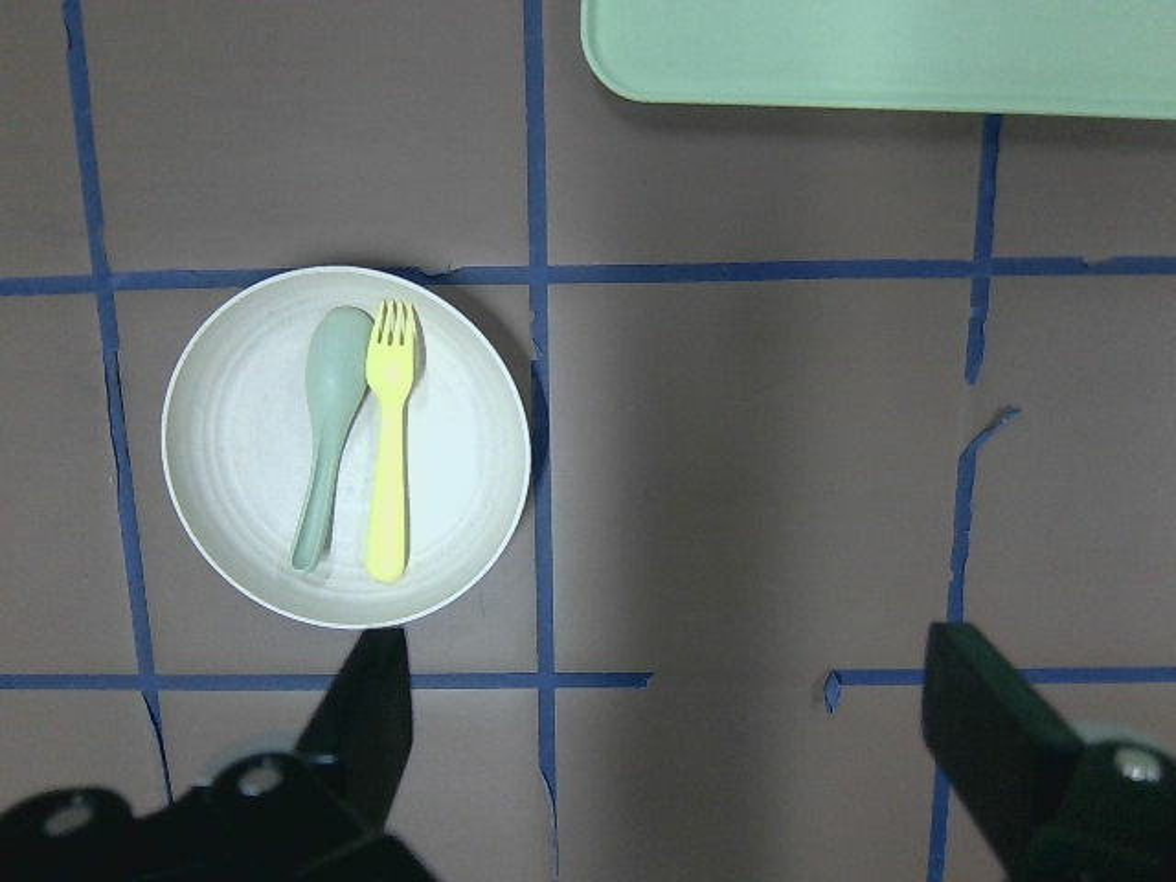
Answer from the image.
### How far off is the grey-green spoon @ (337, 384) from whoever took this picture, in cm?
46.6 cm

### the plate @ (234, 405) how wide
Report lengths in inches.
7.9 in

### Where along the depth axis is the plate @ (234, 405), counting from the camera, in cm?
48.4 cm

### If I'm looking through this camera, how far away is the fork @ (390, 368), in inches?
18.2 in

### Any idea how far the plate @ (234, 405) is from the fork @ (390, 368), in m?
0.098 m

